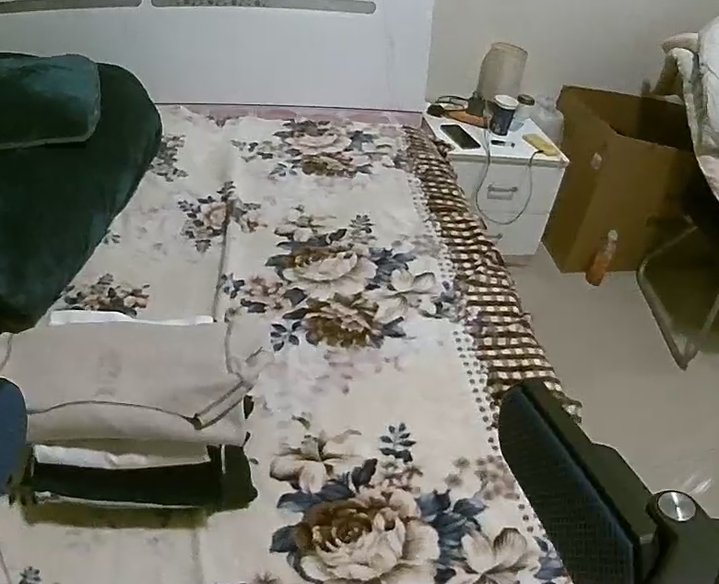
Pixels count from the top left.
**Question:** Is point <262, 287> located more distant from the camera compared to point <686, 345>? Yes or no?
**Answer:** No

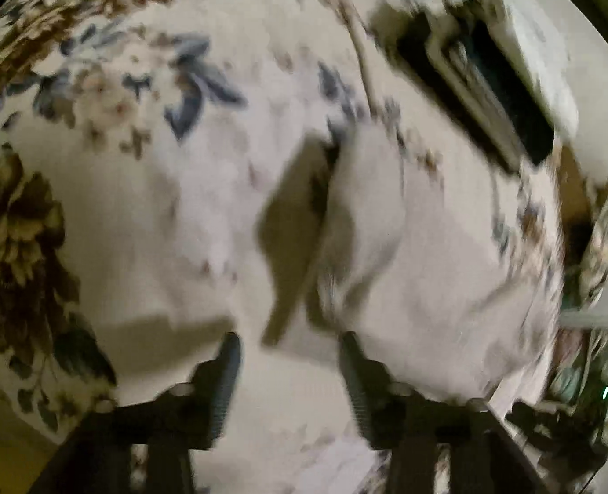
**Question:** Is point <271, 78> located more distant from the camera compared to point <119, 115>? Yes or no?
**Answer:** Yes

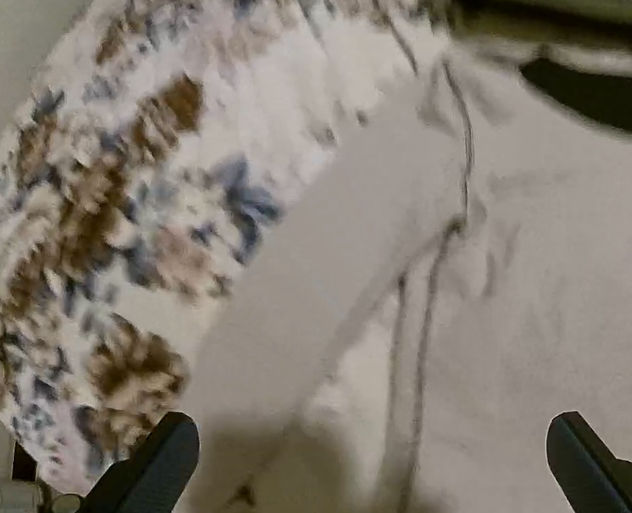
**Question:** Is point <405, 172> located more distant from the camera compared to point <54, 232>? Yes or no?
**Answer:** No

